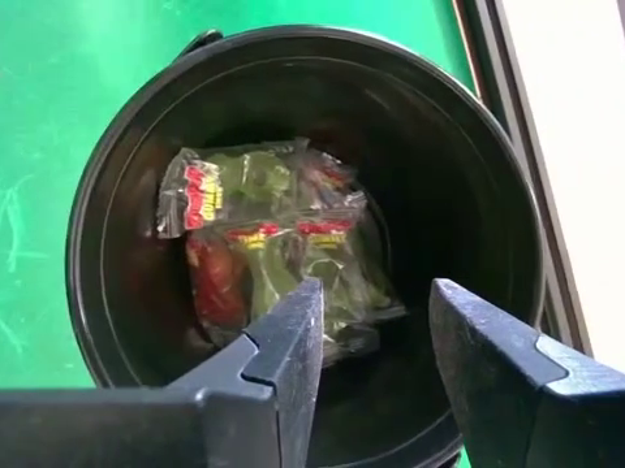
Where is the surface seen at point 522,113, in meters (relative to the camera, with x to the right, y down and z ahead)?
(0.130, -0.075, 0.251)

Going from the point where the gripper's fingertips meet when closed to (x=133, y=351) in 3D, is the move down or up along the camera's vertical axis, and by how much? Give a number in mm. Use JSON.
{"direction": "down", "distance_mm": 19}

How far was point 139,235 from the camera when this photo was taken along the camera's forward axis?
15.4cm

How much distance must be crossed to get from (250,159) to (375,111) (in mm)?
60

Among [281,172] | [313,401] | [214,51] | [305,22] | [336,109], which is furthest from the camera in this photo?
[305,22]

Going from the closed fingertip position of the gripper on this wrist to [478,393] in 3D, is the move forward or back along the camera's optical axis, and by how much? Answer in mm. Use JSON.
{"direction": "back", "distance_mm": 32}

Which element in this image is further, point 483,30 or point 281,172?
point 483,30

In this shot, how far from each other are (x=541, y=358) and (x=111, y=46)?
25.5 cm

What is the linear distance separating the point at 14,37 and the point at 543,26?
312 mm

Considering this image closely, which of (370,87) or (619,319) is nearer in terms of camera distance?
(370,87)

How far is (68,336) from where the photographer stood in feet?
0.745

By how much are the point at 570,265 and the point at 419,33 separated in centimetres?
17.5

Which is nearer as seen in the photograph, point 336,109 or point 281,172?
point 336,109

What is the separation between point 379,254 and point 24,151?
19.4 centimetres

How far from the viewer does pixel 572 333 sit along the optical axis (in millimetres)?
251

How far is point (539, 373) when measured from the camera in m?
0.060

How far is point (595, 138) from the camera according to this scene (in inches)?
10.66

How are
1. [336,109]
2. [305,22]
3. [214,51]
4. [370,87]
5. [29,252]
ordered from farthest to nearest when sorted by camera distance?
[305,22]
[29,252]
[336,109]
[370,87]
[214,51]

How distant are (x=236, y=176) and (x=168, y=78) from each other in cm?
6.4

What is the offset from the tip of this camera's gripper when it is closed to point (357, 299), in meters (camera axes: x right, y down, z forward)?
(0.004, 0.016, 0.108)

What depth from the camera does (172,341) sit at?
168mm

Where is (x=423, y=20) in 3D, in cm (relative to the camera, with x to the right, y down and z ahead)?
(7.1, -13.5, 26.1)

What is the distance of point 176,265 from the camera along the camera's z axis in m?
0.191

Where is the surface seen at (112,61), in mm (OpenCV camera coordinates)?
(-107, -93, 236)

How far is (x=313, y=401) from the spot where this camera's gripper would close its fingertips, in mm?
32

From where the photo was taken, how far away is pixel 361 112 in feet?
0.572

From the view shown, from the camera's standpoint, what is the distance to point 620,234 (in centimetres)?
26.9
